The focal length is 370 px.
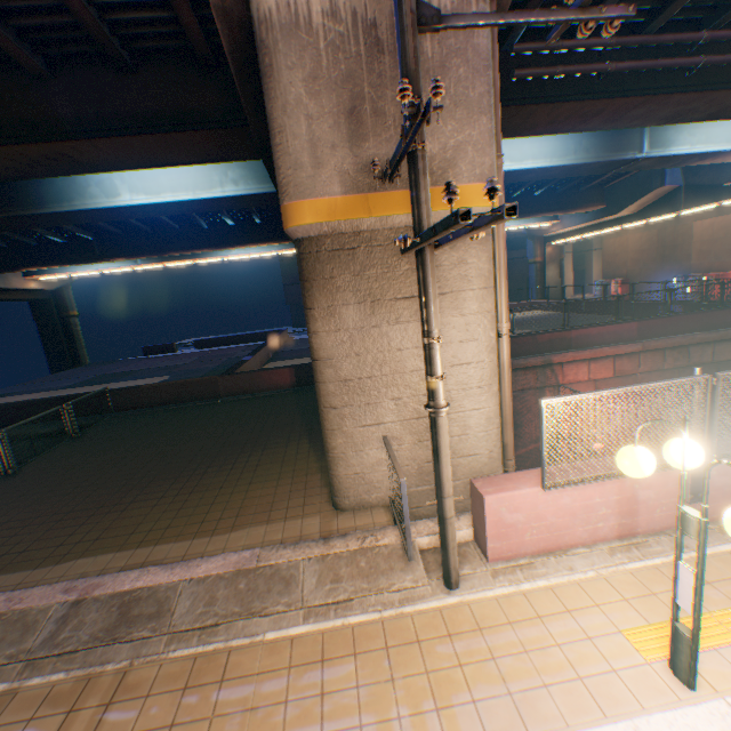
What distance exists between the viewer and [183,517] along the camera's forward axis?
6539mm

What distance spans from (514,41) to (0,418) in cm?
2074

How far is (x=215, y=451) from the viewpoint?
9.41 m

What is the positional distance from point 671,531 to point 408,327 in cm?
461

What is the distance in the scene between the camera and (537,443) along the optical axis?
16547 mm

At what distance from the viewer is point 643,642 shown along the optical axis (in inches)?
144

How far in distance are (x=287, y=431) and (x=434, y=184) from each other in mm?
7436

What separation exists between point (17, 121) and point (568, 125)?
14012 mm

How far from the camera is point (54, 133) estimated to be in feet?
27.0

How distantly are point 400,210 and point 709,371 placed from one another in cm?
1938

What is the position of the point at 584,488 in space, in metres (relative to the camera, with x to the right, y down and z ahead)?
(2.88, 1.62, 4.82)

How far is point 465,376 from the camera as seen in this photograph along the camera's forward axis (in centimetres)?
595

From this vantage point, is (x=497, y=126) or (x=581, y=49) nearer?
(x=497, y=126)

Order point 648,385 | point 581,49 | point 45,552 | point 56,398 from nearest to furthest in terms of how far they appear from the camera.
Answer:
1. point 648,385
2. point 45,552
3. point 581,49
4. point 56,398

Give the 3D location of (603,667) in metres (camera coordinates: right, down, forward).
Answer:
(2.27, 2.87, 3.48)

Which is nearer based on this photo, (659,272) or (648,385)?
(648,385)

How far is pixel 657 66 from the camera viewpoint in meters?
9.04

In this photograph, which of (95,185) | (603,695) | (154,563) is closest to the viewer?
(603,695)

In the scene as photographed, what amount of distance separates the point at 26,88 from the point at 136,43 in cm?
269

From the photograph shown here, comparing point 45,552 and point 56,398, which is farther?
point 56,398

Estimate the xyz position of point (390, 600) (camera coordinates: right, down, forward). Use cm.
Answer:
(30, 288, 448)

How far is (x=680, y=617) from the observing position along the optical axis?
3.87m

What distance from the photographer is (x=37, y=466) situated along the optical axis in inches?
388
